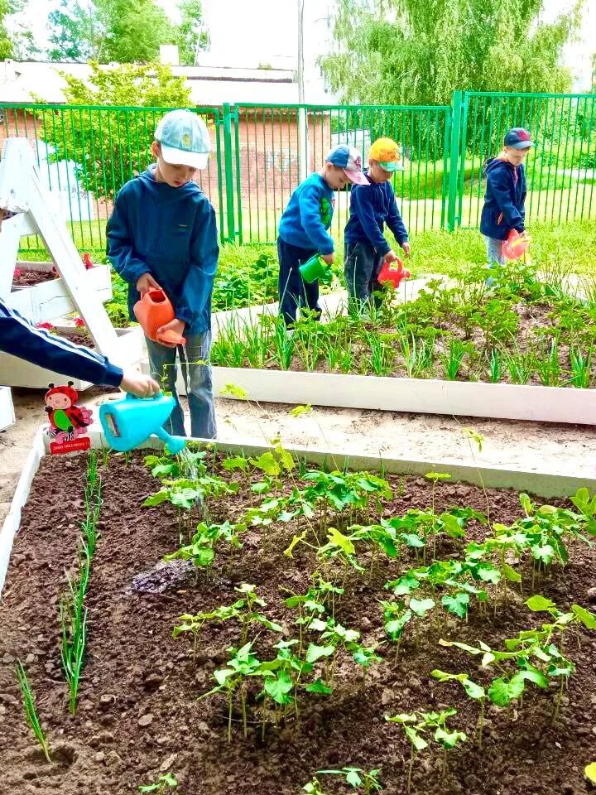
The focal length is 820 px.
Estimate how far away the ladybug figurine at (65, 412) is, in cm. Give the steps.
Edge pixels: (70, 382), (70, 440)
Real span ≈ 21.2 cm
Span in the image = 440 - 382 = 58 px
Distance from the camera = focal length * real span / span in the image = 820 * 21.2 / 58 = 299.7 cm
